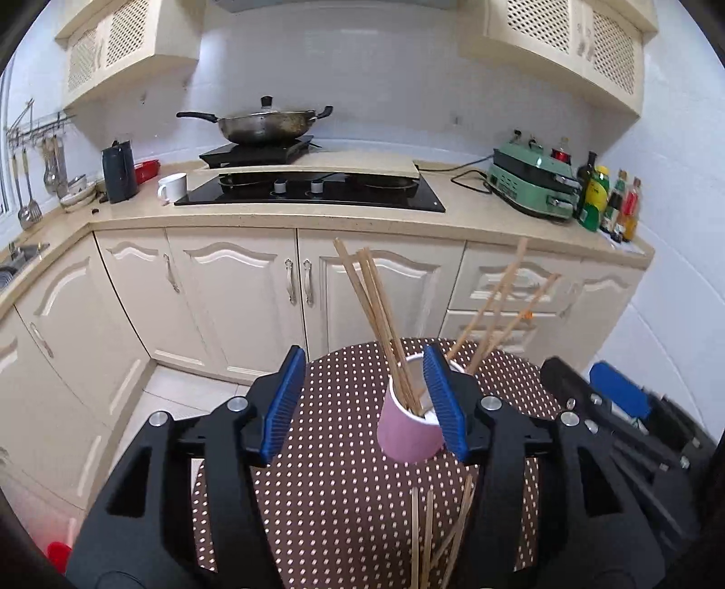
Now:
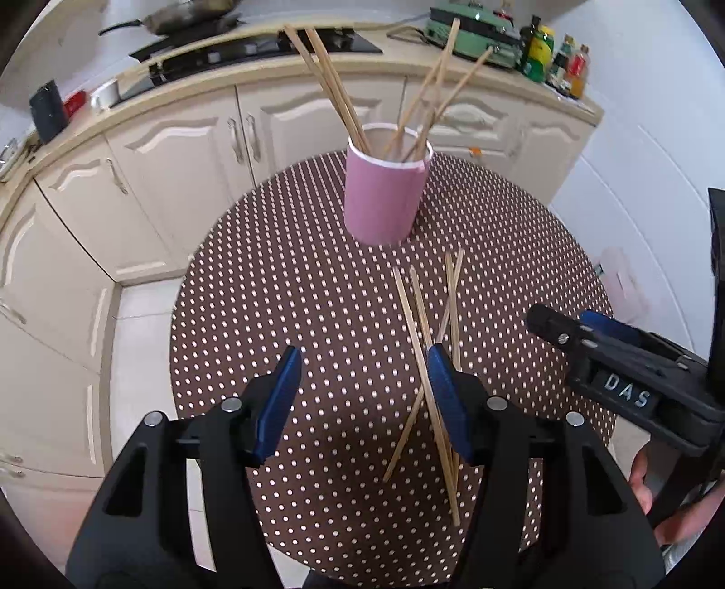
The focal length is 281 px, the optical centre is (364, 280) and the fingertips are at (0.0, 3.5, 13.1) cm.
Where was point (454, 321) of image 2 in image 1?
[457, 538]
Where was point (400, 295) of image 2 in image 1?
[412, 515]
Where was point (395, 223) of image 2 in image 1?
[423, 452]
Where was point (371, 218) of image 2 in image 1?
[400, 446]
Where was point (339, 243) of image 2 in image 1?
[367, 453]
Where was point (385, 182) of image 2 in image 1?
[416, 430]
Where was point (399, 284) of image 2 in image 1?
[414, 503]
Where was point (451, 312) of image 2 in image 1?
[457, 531]
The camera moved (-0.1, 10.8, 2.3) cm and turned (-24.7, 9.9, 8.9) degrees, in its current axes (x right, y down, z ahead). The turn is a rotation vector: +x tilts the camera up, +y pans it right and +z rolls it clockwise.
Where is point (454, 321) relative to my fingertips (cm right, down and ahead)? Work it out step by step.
Match in image 1: (457, 538)
Lens distortion: too large to triangulate
Depth ~ 25.7 cm
Right of the camera ~ 8.7 cm
Down from the camera ~ 4.0 cm
Offset = (right, down, depth) - fingertips = (8.7, 4.0, 25.7) - (0.0, 3.5, 13.1) = (8.7, 0.5, 12.6) cm
Between the fingers? no
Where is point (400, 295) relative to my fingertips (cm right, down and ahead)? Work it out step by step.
Match in image 1: (412, 515)
Lens distortion: too large to triangulate
Depth ~ 27.0 cm
Right of the camera = (x - centre x) * depth / focal length = (400 - 364) * 27.0 / 281 = 3.5 cm
Down from the camera = (y - centre y) * depth / focal length = (295 - 280) * 27.0 / 281 = 1.4 cm
Offset = (right, down, depth) - fingertips = (3.5, 1.4, 27.0) - (0.0, 3.5, 13.1) = (3.5, -2.1, 13.9) cm
Between the fingers? no
